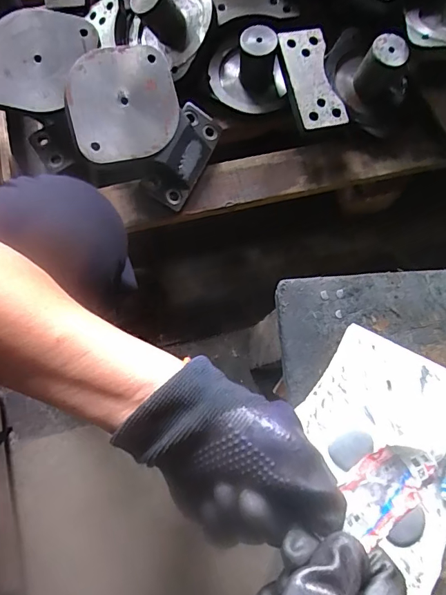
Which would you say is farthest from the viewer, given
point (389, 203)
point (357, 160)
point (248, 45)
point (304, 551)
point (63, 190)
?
point (389, 203)

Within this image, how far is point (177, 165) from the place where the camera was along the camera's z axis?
53.4cm

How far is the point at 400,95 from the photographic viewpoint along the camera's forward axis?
57.5 cm

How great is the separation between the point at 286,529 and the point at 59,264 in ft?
0.737

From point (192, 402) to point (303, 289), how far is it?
0.184 metres

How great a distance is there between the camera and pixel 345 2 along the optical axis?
54.6cm

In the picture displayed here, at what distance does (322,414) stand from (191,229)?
1.286ft

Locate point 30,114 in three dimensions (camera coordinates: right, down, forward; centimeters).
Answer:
(-24.0, -22.9, 53.7)

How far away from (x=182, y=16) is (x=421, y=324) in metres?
0.471

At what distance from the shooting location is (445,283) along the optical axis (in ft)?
1.236

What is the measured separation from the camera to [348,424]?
34.2 centimetres

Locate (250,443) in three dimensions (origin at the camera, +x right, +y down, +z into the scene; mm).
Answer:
(14, 74, 219)

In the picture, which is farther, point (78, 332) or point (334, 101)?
point (334, 101)

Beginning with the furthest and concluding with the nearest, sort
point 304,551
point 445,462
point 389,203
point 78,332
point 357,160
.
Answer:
point 389,203 → point 357,160 → point 445,462 → point 78,332 → point 304,551

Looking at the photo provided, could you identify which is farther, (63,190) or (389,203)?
(389,203)

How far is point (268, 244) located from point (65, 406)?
1.690 ft

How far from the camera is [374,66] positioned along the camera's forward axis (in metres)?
0.531

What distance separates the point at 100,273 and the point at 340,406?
0.701 feet

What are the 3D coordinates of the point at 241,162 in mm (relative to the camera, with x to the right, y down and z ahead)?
(26, -182, 581)

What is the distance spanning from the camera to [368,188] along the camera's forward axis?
606mm

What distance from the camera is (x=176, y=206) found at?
55.7 centimetres

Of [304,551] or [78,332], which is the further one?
[78,332]

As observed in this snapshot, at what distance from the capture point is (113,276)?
0.318 m
